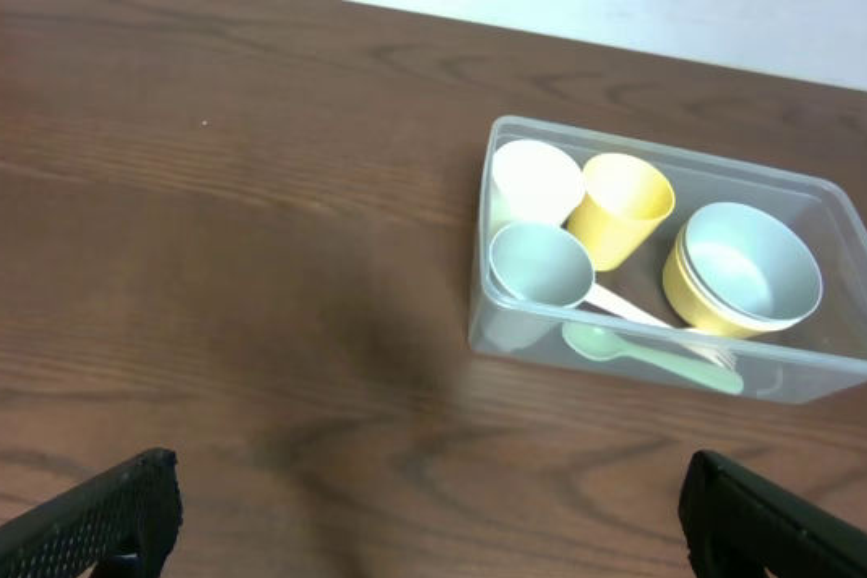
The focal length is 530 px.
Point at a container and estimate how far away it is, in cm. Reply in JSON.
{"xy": [793, 350], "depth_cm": 35.2}
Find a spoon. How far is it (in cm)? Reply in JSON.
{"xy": [590, 340], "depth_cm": 37.5}
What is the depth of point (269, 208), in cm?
47.4
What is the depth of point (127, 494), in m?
0.079
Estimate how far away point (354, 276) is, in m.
0.449
